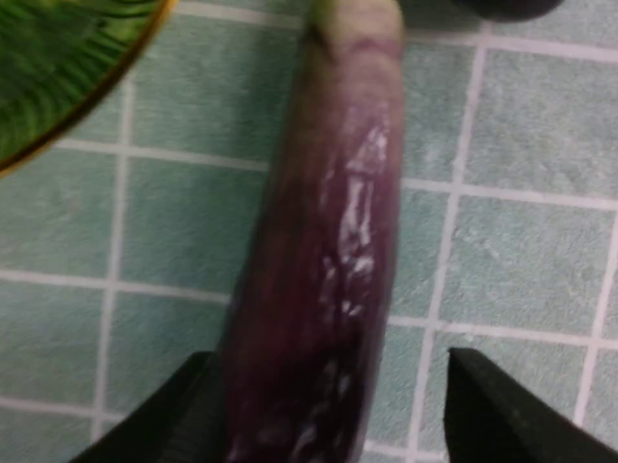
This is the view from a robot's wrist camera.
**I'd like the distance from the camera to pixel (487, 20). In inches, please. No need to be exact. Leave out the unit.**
6

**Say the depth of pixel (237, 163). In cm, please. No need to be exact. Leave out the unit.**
17

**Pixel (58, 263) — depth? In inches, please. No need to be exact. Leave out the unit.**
7

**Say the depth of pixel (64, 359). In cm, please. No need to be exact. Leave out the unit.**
18

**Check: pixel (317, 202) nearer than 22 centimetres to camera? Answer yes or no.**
yes

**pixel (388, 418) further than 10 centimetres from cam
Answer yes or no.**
yes

